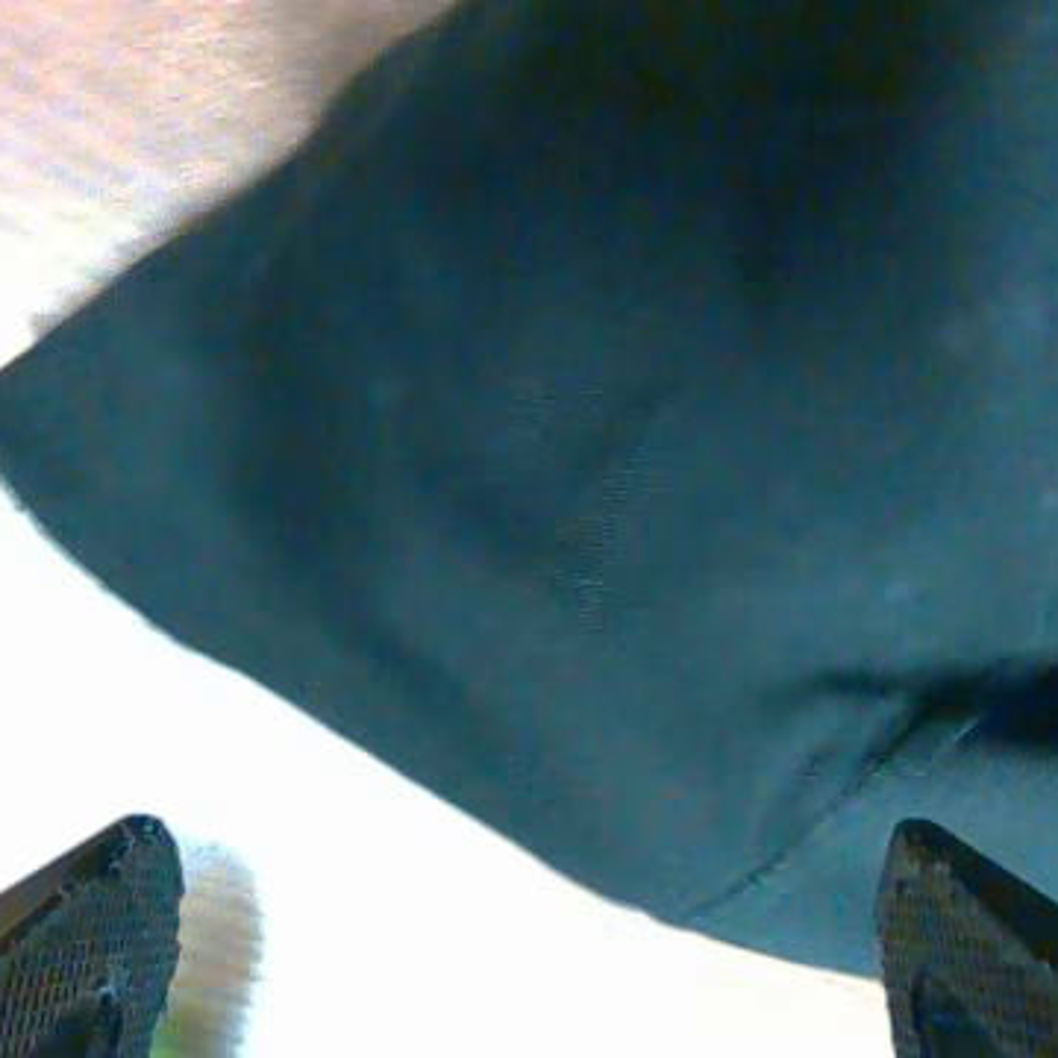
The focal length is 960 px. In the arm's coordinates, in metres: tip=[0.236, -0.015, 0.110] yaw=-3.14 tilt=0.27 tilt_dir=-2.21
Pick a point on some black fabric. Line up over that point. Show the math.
Black fabric: pixel (695, 430)
Going straight down, the gripper lands at: (429, 567)
Gap right in the image ≈ 0.051 m
Gap up in the image ≈ 0.029 m
Image right, in the arm's axes = (cos(yaw), sin(yaw)) = (cos(-3.14), sin(-3.14)) = (-1.000, -0.002)
Image up, in the arm's axes = (-sin(yaw), cos(yaw)) = (0.002, -1.000)
Move = gap right × image right + gap up × image up = 0.051 × (-1.000, -0.002) + 0.029 × (0.002, -1.000) = (-0.051, -0.029) m
Target = tip + move = (0.236, -0.015) + (-0.051, -0.029) = (0.185, -0.044) m
Length of the move = √((-0.051)² + (-0.029)²) = 0.059 m
Already lined up (within 0.02 m)? 0.059 ≥ 0.02, so no
